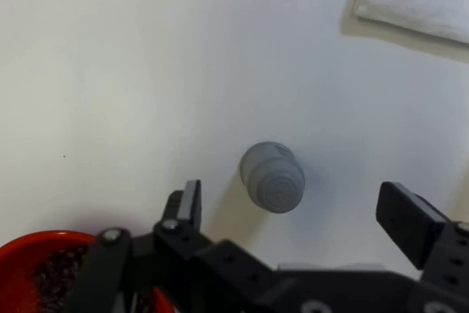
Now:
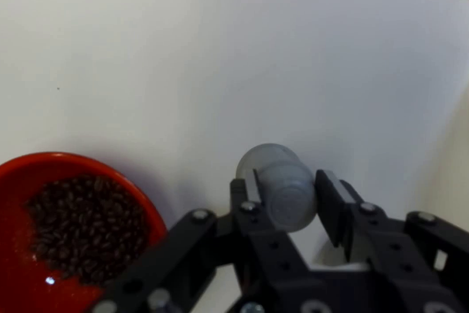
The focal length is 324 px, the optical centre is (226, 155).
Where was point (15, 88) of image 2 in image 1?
[21, 158]
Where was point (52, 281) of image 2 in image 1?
out of view
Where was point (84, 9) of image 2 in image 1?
[89, 81]
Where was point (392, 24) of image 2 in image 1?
[394, 88]
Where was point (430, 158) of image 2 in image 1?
hidden
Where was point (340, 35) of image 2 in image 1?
[342, 100]
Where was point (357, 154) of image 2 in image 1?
[365, 216]
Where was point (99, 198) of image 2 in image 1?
hidden
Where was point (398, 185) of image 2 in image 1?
hidden
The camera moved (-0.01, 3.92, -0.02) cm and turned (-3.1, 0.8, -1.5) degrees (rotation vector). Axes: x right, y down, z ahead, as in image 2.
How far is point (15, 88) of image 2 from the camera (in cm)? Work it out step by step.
Same point in image 1: (21, 158)
Lens distortion: small
With the camera's turn undone = (21, 158) rotated by (3.1, -0.8, 1.5) degrees = (15, 135)
Parallax in y = 135 - 88 = 47 px
Pixels from centre = 135 - 155 = -20 px
Depth = (focal length * move down - pixels from centre * move ahead) / parallax = (324 * 3.92 - (-20) * (-0.02)) / 47 = (1270.08 - 0.4) / 47 = 1269.68 / 47 = 27.0 cm
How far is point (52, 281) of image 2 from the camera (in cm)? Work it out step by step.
Same point in image 1: out of view, so can't triangulate
Depth by eye ≈ 29.8 cm
